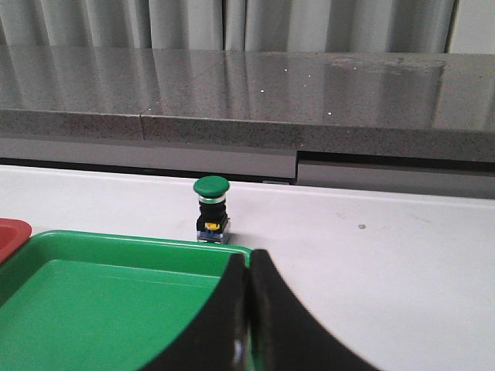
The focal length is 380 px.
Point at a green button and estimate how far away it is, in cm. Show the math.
Pixel: (210, 187)
Opposite edges: (193, 186), (229, 186)
Size in the image = 229 − 193 = 36 px
Actual size ≈ 3.7 cm
Depth = focal length × actual size ÷ size in the image = 380 × 3.7 ÷ 36 = 39.1 cm
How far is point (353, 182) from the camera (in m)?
0.544
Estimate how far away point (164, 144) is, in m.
0.568
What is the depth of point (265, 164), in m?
0.559
